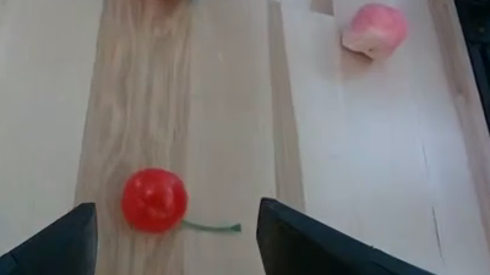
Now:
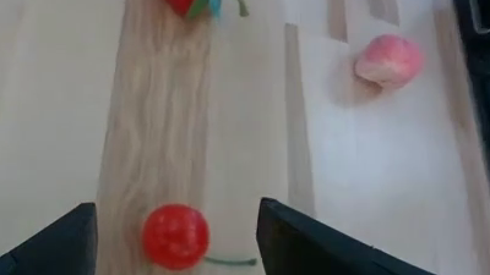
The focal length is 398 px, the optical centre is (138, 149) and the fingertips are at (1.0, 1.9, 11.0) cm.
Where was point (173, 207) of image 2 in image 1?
[151, 171]
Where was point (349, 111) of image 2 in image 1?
[337, 83]
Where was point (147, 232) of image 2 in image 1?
[126, 197]
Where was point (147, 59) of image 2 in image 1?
[128, 38]
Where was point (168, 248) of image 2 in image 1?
[146, 211]
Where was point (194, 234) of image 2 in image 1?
[171, 196]
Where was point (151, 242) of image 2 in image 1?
[130, 206]
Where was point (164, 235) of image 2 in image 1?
[142, 198]
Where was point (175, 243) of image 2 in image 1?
[153, 206]
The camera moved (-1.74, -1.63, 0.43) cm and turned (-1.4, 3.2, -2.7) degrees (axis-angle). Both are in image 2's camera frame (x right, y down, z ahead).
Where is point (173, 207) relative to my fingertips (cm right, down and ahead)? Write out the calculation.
In image 1: (151, 171)
Lens distortion: small
Without the rotation = (151, 171) rotated by (1.4, -3.2, 2.7) degrees = (128, 161)
Disparity in y = 161 - 207 = -46 px
Pixels from centre = 161 - 149 = 12 px
Depth = (focal length * move down - pixels from centre * move ahead) / disparity = (398 * (-1.63) - 12 * 0.43) / (-46) = (-648.74 - 5.16) / (-46) = -653.9 / (-46) = 14.2 cm
Right of the camera = (x - centre x) * depth / focal length = (173 - 138) * 14.2 / 398 = 1.2 cm
Down from the camera = (y - centre y) * depth / focal length = (207 - 149) * 14.2 / 398 = 2.1 cm
Offset = (right, down, depth) - fingertips = (1.2, 2.1, 14.2) - (1.0, 1.9, 11.0) = (0.2, 0.2, 3.2) cm
Between the fingers? no
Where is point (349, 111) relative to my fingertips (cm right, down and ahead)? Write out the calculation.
In image 1: (337, 83)
Lens distortion: small
Without the rotation = (337, 83) rotated by (1.4, -3.2, 2.7) degrees = (314, 84)
Disparity in x = 314 - 349 = -35 px
Pixels from centre = 314 - 138 = 176 px
Depth = (focal length * move right - pixels from centre * move ahead) / disparity = (398 * (-1.74) - 176 * 0.43) / (-35) = (-692.52 - 75.68) / (-35) = -768.2 / (-35) = 21.9 cm
Right of the camera = (x - centre x) * depth / focal length = (349 - 138) * 21.9 / 398 = 11.6 cm
Down from the camera = (y - centre y) * depth / focal length = (111 - 149) * 21.9 / 398 = -2.1 cm
Offset = (right, down, depth) - fingertips = (11.6, -2.1, 21.9) - (1.0, 1.9, 11.0) = (10.6, -4.0, 10.9) cm
Between the fingers? no
